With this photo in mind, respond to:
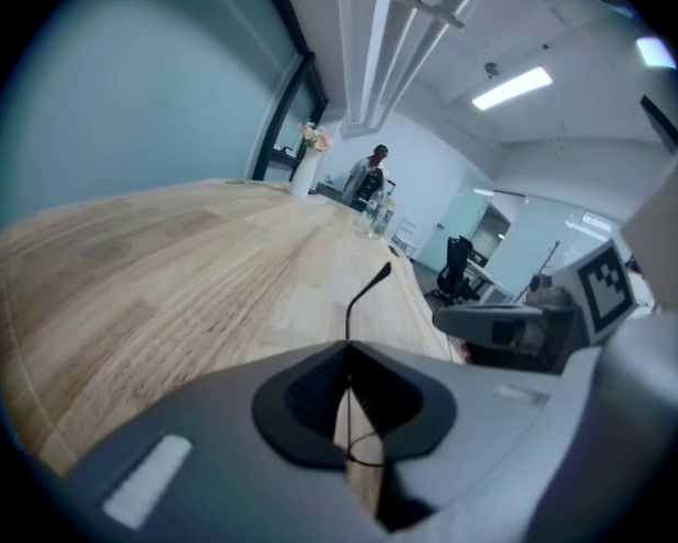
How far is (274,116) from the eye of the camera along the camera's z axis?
0.97 m

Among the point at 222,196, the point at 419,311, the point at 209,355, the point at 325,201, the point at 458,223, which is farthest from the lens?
the point at 458,223

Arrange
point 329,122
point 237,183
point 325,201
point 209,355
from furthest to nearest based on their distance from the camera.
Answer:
point 329,122
point 325,201
point 237,183
point 209,355

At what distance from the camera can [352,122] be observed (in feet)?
8.08

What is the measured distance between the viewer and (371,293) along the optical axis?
11.36 inches

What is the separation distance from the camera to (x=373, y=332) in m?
0.21

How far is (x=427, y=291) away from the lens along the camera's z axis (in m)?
2.78

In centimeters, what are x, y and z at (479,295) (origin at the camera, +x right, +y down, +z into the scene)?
(213.5, 39.8, 207.0)

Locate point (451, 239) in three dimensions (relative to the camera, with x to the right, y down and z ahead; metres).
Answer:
(1.611, -0.448, 2.068)

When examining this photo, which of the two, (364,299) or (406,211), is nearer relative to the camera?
(364,299)

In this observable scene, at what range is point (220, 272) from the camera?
7.08 inches

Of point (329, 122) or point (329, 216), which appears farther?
point (329, 122)

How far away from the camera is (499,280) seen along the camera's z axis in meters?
2.28

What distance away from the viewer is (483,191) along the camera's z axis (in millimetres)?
2912

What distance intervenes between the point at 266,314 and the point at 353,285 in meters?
0.16

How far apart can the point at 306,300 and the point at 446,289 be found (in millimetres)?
2511

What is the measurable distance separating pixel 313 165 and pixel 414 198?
3.20 m

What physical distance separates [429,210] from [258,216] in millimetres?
3845

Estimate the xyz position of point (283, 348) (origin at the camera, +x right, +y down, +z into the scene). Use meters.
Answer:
(-0.050, 0.071, 0.141)

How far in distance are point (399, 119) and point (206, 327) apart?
4052mm

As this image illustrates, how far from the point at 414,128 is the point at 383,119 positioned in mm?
1024

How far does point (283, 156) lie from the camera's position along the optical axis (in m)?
1.50

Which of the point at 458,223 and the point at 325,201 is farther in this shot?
the point at 458,223
